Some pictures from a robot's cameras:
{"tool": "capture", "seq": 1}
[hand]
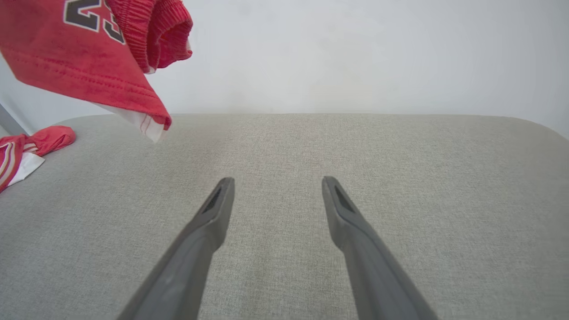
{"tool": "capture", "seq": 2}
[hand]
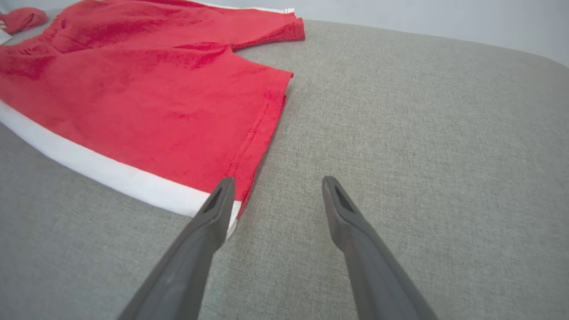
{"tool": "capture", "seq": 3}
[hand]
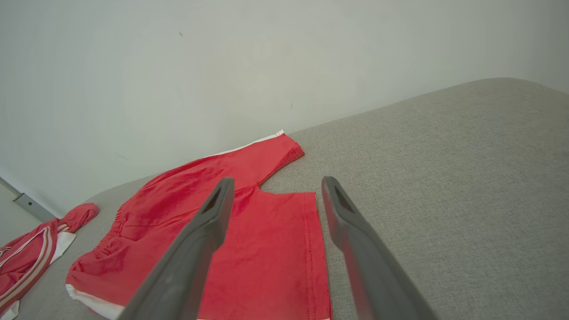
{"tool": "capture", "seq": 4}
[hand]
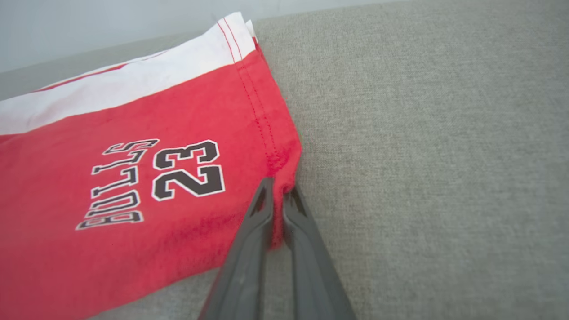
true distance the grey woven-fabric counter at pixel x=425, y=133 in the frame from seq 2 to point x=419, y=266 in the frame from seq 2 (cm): 10.5
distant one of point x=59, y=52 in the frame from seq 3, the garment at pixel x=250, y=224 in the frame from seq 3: point x=59, y=52 in the frame from seq 3
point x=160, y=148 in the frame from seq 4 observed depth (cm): 11.4
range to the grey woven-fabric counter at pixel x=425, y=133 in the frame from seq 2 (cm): 17.8
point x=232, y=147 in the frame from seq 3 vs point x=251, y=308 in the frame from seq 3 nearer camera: point x=251, y=308 in the frame from seq 3
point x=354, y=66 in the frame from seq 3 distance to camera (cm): 50.5
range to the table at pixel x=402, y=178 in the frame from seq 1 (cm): 25.5
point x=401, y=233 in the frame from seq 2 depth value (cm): 13.6
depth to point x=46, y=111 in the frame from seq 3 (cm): 60.9
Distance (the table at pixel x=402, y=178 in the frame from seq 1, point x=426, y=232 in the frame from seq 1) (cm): 7.0
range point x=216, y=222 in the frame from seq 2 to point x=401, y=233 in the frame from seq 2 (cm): 11.5
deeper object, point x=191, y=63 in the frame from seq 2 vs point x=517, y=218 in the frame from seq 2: point x=191, y=63 in the frame from seq 2
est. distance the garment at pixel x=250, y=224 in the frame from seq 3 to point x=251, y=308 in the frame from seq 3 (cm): 8.9
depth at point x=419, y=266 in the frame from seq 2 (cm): 12.7
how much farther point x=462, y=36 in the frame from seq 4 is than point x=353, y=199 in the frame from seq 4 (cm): 3.9
